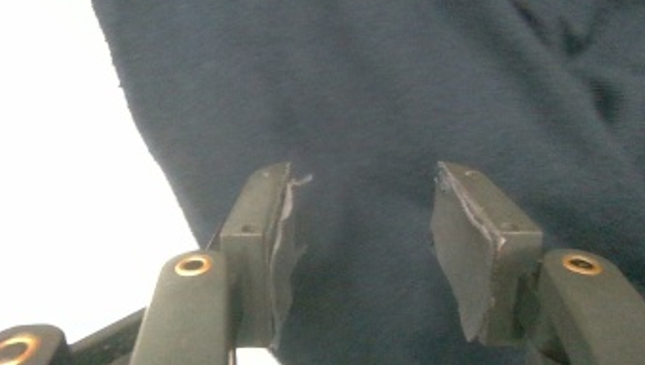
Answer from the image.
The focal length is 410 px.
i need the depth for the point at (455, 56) about 18 centimetres
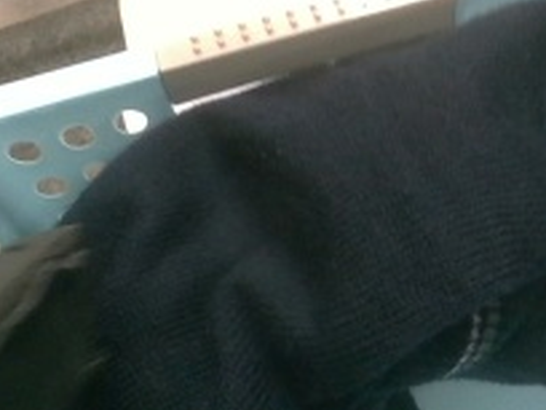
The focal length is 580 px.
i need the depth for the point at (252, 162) about 12 centimetres
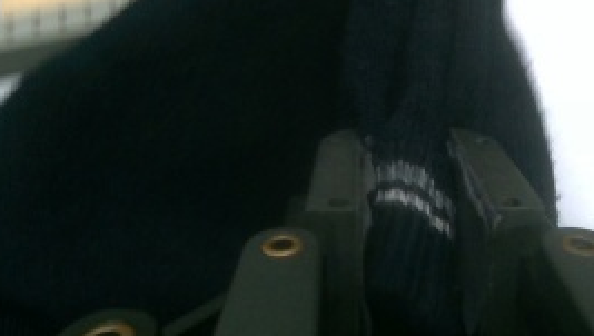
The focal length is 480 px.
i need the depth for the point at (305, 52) about 13 centimetres
